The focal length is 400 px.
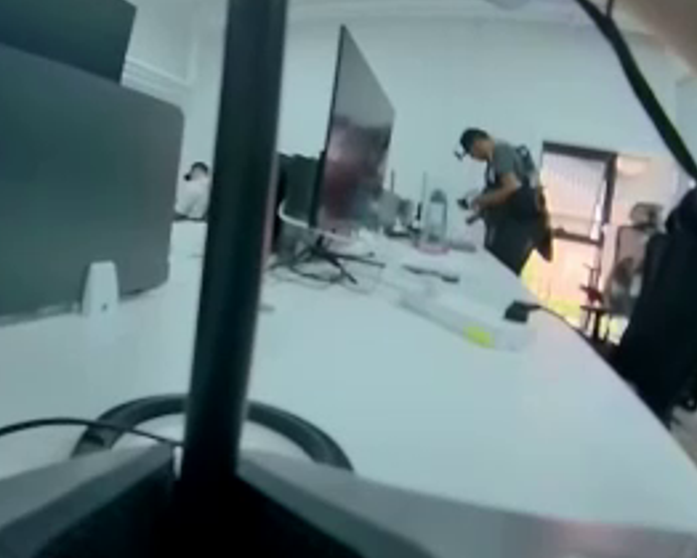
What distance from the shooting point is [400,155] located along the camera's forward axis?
4402 millimetres

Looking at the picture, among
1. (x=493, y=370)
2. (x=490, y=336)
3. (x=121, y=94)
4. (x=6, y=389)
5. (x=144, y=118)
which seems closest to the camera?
(x=6, y=389)

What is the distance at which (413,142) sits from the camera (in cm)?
436.1

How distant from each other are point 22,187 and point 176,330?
8.68 inches

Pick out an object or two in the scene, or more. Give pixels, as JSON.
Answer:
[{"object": "upright lamp pole", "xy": [243, 120]}]

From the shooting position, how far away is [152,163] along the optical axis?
43.9 cm

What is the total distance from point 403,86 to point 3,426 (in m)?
4.77

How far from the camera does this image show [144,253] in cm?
46.6

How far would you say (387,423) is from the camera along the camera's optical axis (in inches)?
12.68

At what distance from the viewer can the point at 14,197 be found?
266 mm

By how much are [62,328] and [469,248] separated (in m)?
2.37

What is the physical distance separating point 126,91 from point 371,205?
3.045 feet

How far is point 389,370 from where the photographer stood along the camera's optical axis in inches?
17.12

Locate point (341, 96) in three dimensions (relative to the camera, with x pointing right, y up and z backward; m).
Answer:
(0.003, 0.336, -0.730)

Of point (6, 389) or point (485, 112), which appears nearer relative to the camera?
point (6, 389)

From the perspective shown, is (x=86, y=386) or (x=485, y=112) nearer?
(x=86, y=386)

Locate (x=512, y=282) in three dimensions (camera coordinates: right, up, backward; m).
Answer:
(0.528, -0.014, -1.365)

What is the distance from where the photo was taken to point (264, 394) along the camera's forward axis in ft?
1.05
